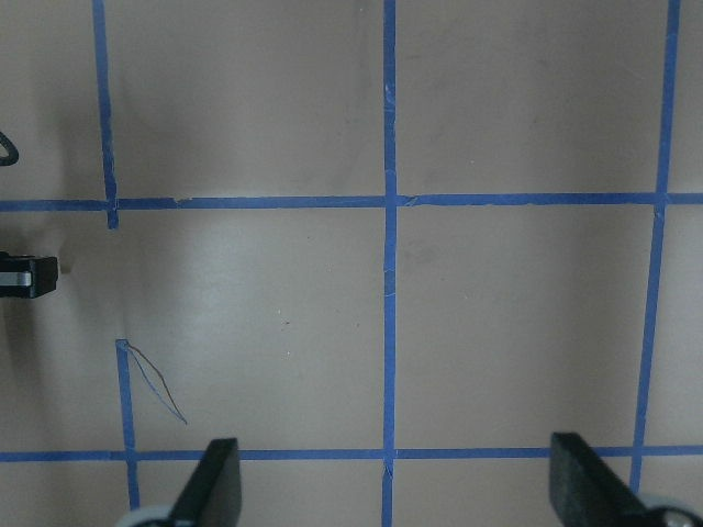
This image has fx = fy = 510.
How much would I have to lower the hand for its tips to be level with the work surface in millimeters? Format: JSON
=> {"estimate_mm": 305}
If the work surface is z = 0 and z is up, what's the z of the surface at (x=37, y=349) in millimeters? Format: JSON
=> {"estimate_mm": 0}
